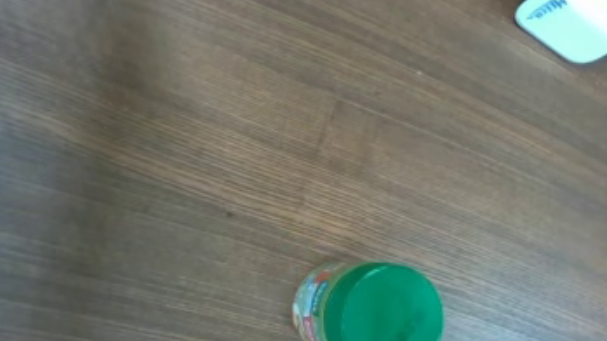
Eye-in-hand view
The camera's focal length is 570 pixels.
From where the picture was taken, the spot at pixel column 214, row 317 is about 36.0 cm away.
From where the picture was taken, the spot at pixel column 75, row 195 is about 34.4 cm away.
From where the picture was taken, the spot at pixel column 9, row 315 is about 32.3 cm away.
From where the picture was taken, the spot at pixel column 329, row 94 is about 40.9 cm away.
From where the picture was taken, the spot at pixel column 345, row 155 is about 40.6 cm away.
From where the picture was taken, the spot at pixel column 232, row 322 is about 36.3 cm away.
